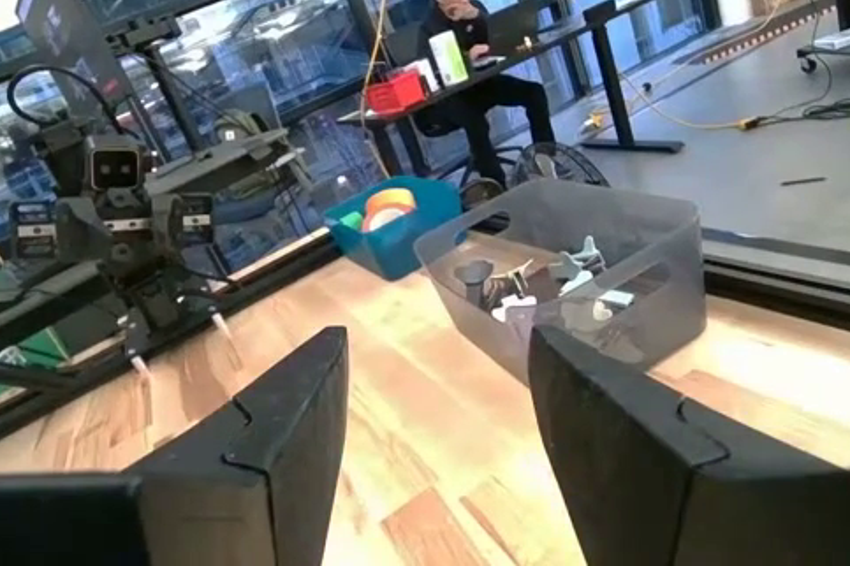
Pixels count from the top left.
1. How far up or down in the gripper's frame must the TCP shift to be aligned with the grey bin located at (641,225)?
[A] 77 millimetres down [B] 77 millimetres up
A
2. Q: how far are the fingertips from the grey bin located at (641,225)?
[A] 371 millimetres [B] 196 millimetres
A
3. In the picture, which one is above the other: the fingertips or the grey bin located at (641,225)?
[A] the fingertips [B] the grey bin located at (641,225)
B
